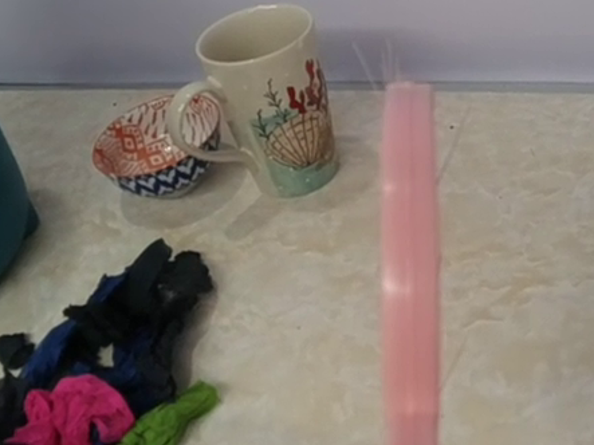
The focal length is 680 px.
**I'd like to know which is nearer the camera: the beige mug at pixel 286,94 or the small patterned bowl at pixel 137,154.**
the beige mug

**Would the beige mug at pixel 286,94 make it through a 260 mm-wide passage? (yes/no)**
yes

